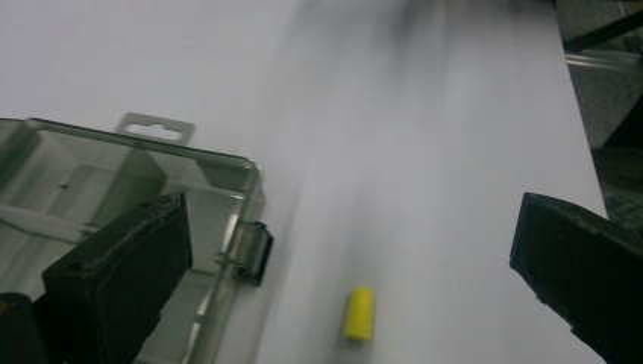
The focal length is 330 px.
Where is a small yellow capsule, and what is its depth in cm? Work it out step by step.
Pixel: (360, 314)
Opposite edges: (357, 340), (361, 287)
Size in pixels = sqrt((361 - 357)^2 + (340 - 287)^2) = 53 px
True size ≈ 2.4 cm
Distance = focal length * true size / size in pixels = 330 * 2.4 / 53 = 14.9 cm
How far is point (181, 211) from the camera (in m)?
0.080
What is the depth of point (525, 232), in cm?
8.3
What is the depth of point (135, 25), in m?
0.276
